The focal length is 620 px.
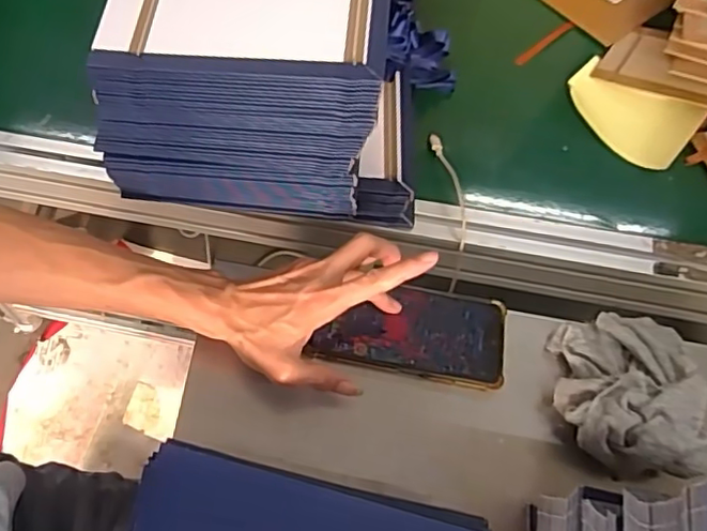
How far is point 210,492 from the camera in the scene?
38.7 centimetres

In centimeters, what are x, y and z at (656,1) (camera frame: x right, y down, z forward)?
(33.3, -30.3, 80.0)

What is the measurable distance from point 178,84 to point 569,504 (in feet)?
1.313

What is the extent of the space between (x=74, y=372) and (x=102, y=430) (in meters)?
0.140

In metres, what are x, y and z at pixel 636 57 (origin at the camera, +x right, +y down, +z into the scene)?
(0.293, -0.224, 0.748)

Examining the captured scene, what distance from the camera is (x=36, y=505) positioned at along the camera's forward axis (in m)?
0.486

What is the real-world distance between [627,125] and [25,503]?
2.299ft

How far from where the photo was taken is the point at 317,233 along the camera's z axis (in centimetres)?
65.2

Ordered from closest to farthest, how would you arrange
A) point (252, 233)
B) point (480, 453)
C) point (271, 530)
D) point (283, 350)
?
point (271, 530) < point (283, 350) < point (480, 453) < point (252, 233)

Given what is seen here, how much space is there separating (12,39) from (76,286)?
450 millimetres

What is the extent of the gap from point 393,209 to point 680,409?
10.81 inches

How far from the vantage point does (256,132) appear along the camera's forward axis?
467 millimetres

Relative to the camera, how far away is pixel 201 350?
0.555 meters

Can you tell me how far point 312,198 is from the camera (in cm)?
52.6

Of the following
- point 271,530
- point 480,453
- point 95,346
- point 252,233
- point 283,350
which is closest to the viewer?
point 271,530

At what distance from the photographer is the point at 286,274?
0.494 metres

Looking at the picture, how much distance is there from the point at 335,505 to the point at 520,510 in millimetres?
196

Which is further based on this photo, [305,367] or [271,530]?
[305,367]

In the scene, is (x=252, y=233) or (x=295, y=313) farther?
(x=252, y=233)

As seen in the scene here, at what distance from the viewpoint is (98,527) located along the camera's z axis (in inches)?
19.53

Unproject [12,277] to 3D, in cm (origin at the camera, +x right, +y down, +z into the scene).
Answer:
(-25.3, 0.9, 41.5)

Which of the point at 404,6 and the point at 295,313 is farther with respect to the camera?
the point at 404,6

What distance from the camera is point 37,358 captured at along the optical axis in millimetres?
1186
